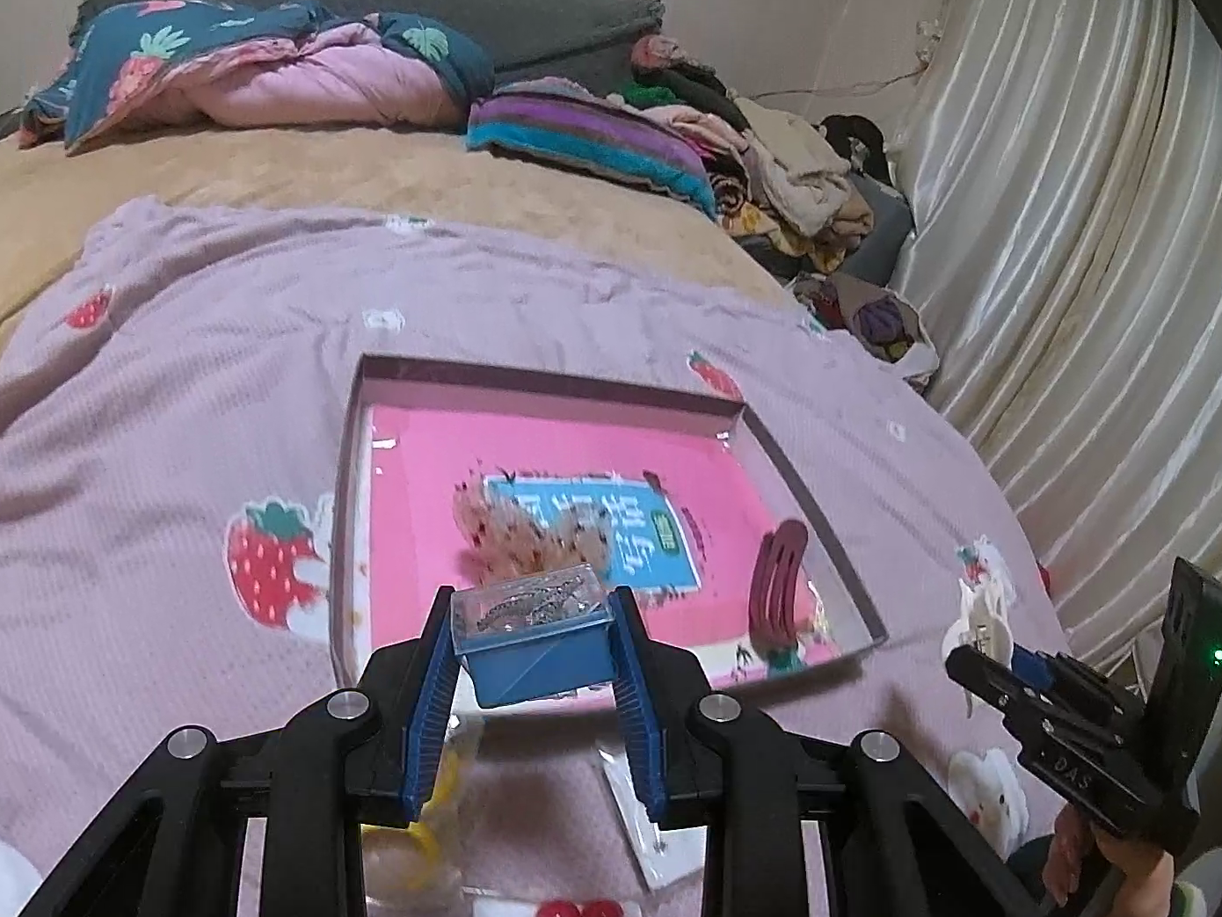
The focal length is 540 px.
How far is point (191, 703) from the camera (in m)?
0.181
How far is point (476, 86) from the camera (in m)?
1.018
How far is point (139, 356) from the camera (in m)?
0.294
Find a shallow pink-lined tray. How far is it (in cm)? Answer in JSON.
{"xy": [695, 460], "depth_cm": 40.4}
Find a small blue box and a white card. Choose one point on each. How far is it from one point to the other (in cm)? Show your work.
Small blue box: pixel (529, 638), depth ≈ 10.0 cm
White card: pixel (671, 857), depth ≈ 18.4 cm
Gap across the image ≈ 14.6 cm
Depth gap = 18.4 - 10.0 = 8.4 cm
Straight-line distance = √(gap across the image² + depth gap²) = √(14.6² + 8.4²) = 16.8 cm
